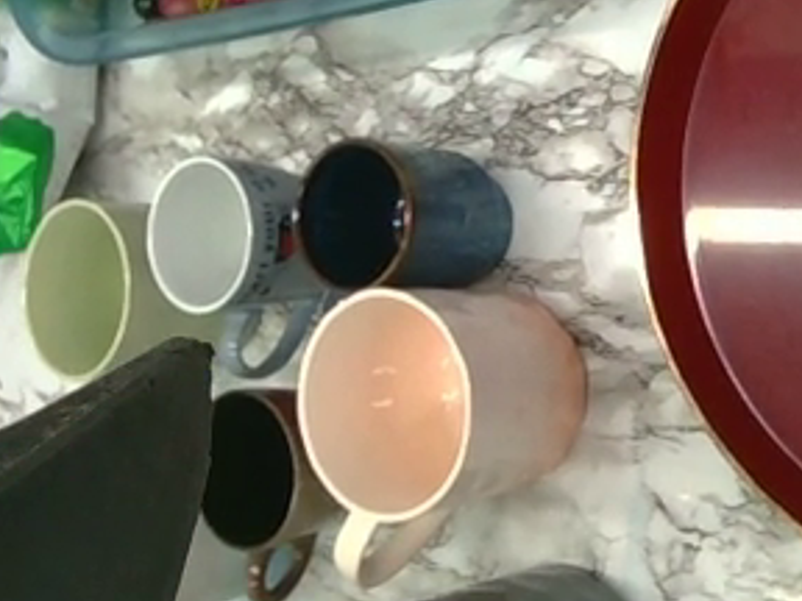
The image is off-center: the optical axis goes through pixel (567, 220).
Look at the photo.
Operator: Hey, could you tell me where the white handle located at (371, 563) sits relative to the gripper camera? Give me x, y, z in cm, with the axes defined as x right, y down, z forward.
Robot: -7.8, 13.7, 43.5
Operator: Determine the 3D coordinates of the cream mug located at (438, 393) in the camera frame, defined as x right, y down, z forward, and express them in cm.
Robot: -5.6, 7.6, 47.6
